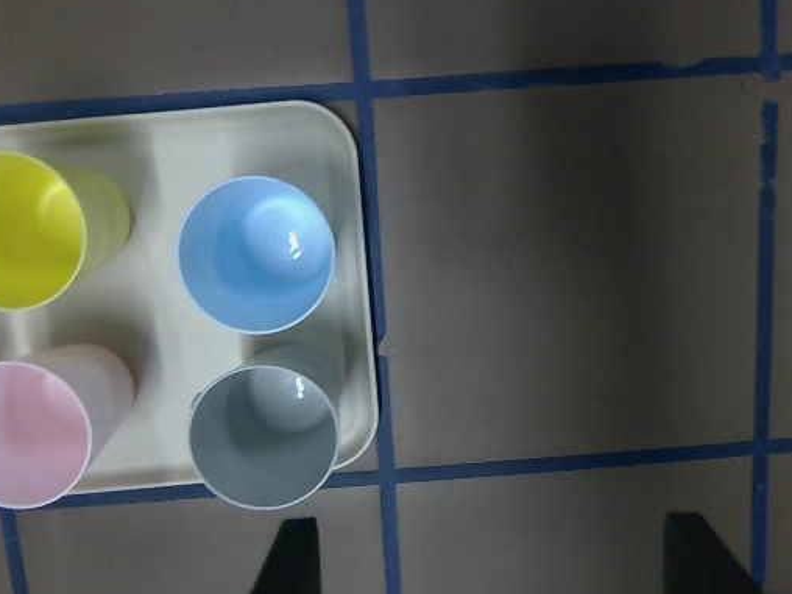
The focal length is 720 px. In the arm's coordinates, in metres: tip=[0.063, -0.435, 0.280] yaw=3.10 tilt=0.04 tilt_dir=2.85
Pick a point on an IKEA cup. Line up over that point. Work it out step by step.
IKEA cup: at (25, 423)
Going straight down, the gripper lands at: (441, 322)
Offset right in the image ≈ -0.239 m
Offset up in the image ≈ -0.047 m
Image right, in the arm's axes = (cos(yaw), sin(yaw)) = (cos(3.10), sin(3.10)) = (-0.999, 0.042)
Image up, in the arm's axes = (-sin(yaw), cos(yaw)) = (-0.042, -0.999)
Move = offset right × image right + offset up × image up = -0.239 × (-0.999, 0.042) + (-0.047) × (-0.042, -0.999) = (0.241, 0.037) m
Target = tip + move = (0.063, -0.435) + (0.241, 0.037) = (0.304, -0.398) m
Length of the move = √(0.241² + 0.037²) = 0.244 m
Lined up before the move (within 0.02 m)? 0.244 ≥ 0.02, so no
